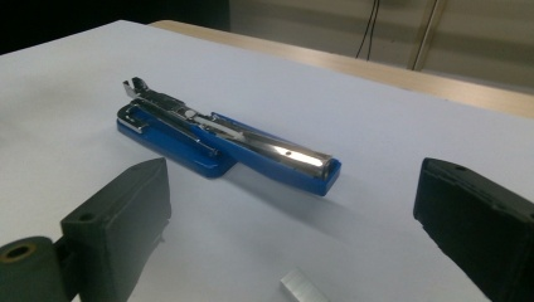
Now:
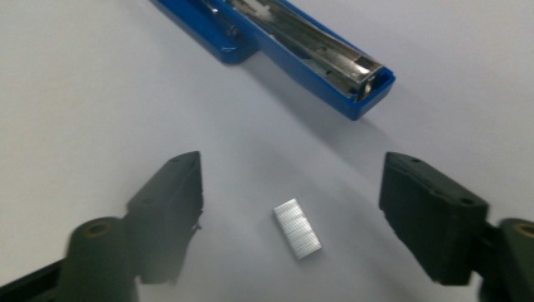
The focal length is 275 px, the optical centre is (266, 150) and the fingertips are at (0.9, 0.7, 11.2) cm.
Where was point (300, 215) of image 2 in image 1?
[304, 279]
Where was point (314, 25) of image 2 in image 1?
[277, 139]
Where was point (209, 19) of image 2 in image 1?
[192, 147]
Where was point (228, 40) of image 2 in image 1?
[211, 160]
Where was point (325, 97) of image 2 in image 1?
[297, 185]
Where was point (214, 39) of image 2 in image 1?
[198, 161]
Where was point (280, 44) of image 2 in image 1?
[257, 154]
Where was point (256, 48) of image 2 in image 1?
[235, 161]
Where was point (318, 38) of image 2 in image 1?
[282, 146]
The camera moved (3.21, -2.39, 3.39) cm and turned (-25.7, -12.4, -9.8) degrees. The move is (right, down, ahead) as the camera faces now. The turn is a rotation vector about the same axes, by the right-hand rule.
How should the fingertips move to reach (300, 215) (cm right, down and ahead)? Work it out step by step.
In image 1: (304, 279)
Lens distortion: small
Corrected for the turn = (304, 279) rotated by (25.7, 12.4, 9.8) degrees = (349, 159)
Shift in y = 159 - 215 = -56 px
Pixels from centre = 159 - 150 = 9 px
Depth = (focal length · move down - pixels from centre · move ahead) / shift = (275 · (-2.39) - 9 · 3.39) / (-56) = (-657.25 - 30.51) / (-56) = -687.76 / (-56) = 12.3 cm
Right of the camera = (x - centre x) · depth / focal length = (300 - 266) · 12.3 / 275 = 1.5 cm
Down from the camera = (y - centre y) · depth / focal length = (215 - 150) · 12.3 / 275 = 2.9 cm
Offset = (right, down, depth) - fingertips = (1.5, 2.9, 12.3) - (0.9, 0.7, 11.2) = (0.6, 2.2, 1.1) cm
Would the fingertips close on that exact spot? no
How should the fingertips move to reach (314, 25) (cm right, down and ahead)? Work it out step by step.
In image 1: (277, 139)
Lens distortion: small
Corrected for the turn = (277, 139) rotated by (25.7, 12.4, 9.8) degrees = (358, 9)
Shift in x = 358 - 314 = 44 px
Pixels from centre = 358 - 266 = 92 px
Depth = (focal length · move right - pixels from centre · move ahead) / shift = (275 · 3.21 - 92 · 3.39) / 44 = (882.75 - 311.88) / 44 = 570.87 / 44 = 13.0 cm
Right of the camera = (x - centre x) · depth / focal length = (314 - 266) · 13.0 / 275 = 2.3 cm
Down from the camera = (y - centre y) · depth / focal length = (25 - 150) · 13.0 / 275 = -5.9 cm
Offset = (right, down, depth) - fingertips = (2.3, -5.9, 13.0) - (0.9, 0.7, 11.2) = (1.4, -6.6, 1.8) cm
Would the fingertips close on that exact spot? no
